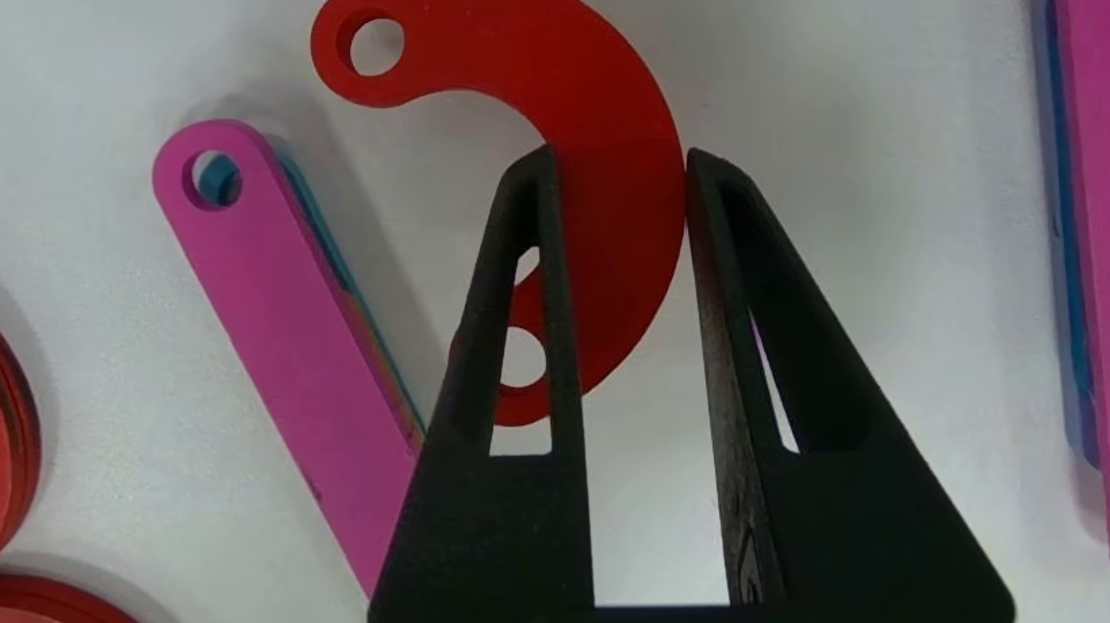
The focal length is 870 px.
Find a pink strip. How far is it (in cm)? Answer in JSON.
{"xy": [287, 331], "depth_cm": 14.2}
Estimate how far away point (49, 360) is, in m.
0.155
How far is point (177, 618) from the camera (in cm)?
16.6
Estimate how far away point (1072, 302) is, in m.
0.144
